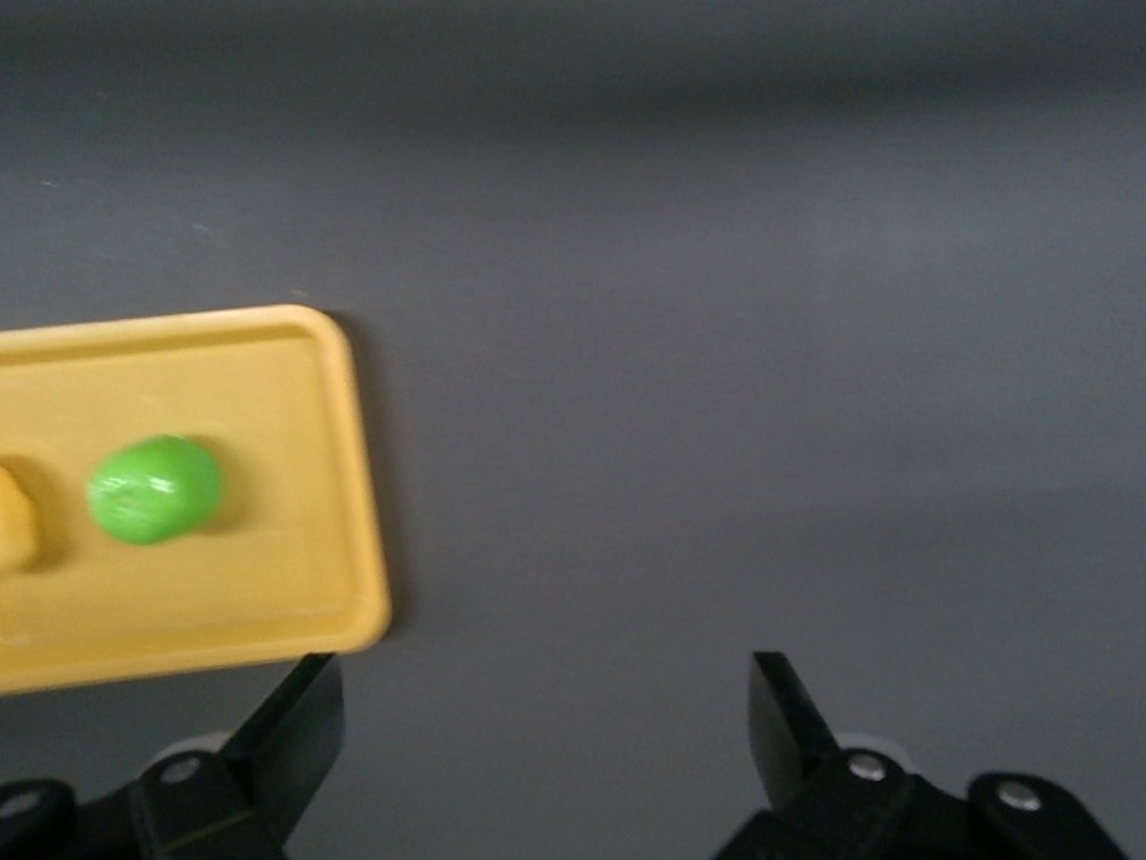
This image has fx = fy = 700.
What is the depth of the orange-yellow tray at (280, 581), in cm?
52.6
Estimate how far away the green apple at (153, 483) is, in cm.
48.8
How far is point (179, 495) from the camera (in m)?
0.475
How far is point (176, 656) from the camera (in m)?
0.525
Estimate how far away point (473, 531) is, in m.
0.550
